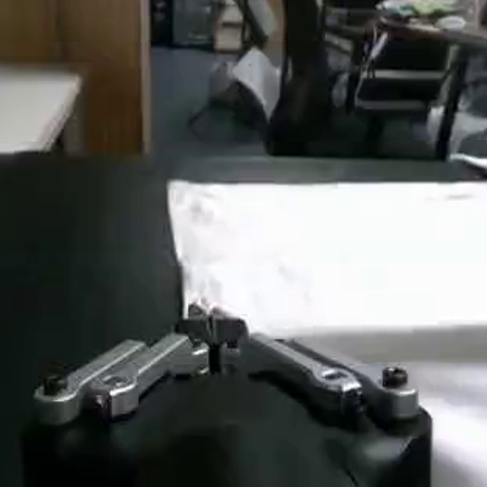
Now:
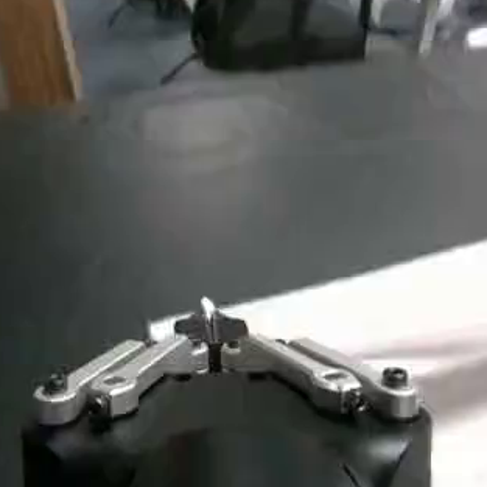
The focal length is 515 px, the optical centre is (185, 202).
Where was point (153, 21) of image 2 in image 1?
[231, 125]
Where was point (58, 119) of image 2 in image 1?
[124, 167]
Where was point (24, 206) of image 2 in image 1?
[74, 232]
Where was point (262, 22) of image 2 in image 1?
[336, 133]
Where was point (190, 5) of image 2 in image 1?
[268, 116]
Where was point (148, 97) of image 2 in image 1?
[214, 161]
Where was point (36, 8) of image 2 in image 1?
[125, 83]
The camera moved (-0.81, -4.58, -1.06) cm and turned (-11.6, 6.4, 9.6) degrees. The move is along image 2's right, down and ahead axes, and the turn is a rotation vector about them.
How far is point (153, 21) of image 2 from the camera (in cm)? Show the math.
Same point in image 1: (231, 125)
Lens distortion: small
With the camera's turn undone = (231, 125) rotated by (11.6, -6.4, -9.6) degrees = (151, 12)
Disparity in y = 12 - 21 = -9 px, too small to triangulate
Depth ≈ 331.5 cm
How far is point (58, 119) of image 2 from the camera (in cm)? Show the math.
Same point in image 1: (124, 167)
Lens distortion: small
With the camera's turn undone = (124, 167) rotated by (11.6, -6.4, -9.6) degrees = (47, 74)
Disparity in y = 74 - 119 = -45 px
Pixels from centre = 74 - 202 = -128 px
Depth = (focal length * move down - pixels from centre * move ahead) / disparity = (515 * (-4.58) - (-128) * (-1.06)) / (-45) = (-2358.7 - 135.68) / (-45) = -2494.38 / (-45) = 55.4 cm
